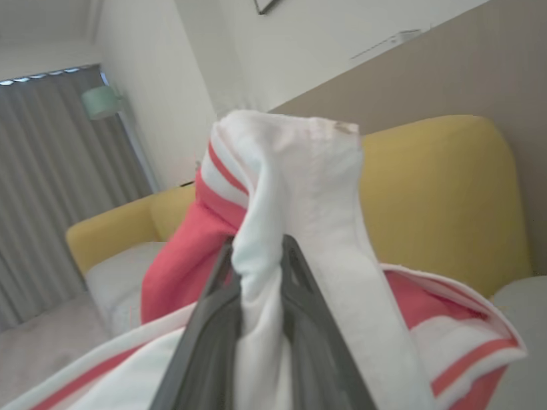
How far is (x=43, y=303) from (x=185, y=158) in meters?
1.944

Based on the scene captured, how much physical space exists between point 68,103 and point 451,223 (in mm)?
3463

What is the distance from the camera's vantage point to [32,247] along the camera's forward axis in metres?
2.788

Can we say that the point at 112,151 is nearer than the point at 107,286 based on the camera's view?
No

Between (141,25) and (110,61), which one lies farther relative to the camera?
(110,61)

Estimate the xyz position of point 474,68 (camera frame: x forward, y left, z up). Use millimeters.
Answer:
(811, -488, 332)

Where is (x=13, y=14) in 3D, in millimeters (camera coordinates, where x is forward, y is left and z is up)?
(2391, 1990, 1471)

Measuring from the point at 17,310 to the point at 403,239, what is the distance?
3.300 meters

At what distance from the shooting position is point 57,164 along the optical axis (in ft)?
9.686

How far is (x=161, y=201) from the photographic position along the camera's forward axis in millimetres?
2233

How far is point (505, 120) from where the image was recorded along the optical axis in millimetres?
798

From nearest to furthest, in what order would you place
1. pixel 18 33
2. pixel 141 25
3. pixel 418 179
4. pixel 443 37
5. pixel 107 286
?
1. pixel 418 179
2. pixel 443 37
3. pixel 107 286
4. pixel 141 25
5. pixel 18 33

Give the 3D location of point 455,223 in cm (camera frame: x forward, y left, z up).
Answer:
(66.7, -36.7, -3.7)

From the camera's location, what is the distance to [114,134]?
3256 mm

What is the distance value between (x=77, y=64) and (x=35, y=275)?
2.016m

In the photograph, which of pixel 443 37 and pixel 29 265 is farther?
pixel 29 265

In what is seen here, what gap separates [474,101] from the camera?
0.835 m

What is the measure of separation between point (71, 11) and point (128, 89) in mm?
769

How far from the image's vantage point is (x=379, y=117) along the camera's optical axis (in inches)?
41.75

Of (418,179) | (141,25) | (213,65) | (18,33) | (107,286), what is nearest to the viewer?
(418,179)

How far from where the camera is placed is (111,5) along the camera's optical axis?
2.423 metres

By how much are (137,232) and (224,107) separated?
1.276m

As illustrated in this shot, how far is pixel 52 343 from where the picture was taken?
199.7 centimetres
